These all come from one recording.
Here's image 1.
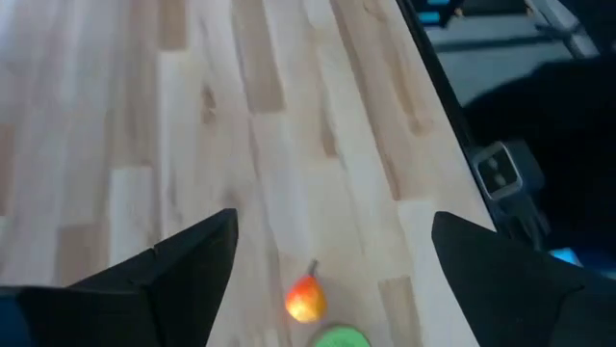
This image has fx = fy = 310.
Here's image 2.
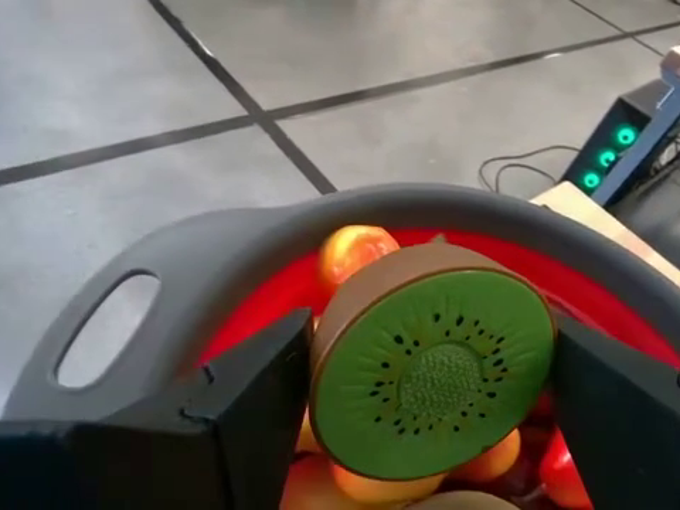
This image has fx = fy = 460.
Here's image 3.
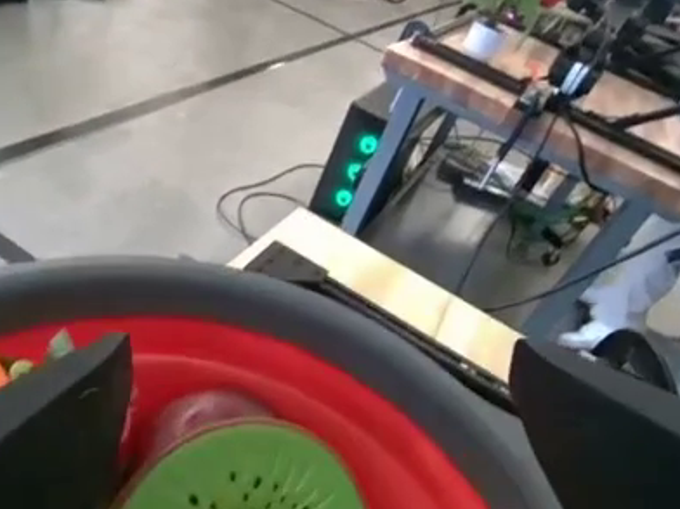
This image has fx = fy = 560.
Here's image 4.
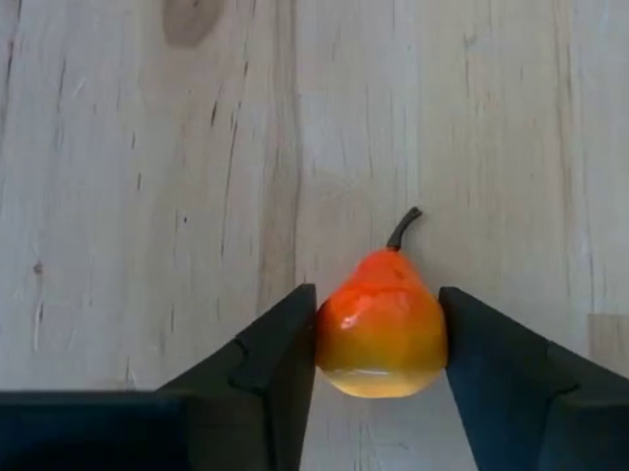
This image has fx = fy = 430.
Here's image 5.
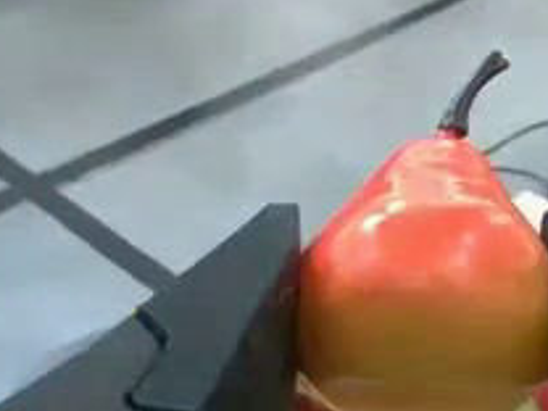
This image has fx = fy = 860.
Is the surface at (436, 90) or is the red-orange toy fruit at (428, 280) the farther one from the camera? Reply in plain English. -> The surface at (436, 90) lies farther out.
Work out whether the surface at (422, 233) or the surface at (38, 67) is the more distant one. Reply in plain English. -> Probably the surface at (38, 67).
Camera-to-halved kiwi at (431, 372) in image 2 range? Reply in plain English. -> The depth is 83 mm.
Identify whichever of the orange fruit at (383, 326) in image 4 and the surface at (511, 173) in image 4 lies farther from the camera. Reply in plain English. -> The more distant is the surface at (511, 173) in image 4.
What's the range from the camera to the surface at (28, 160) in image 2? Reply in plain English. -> Depth: 1549 mm.
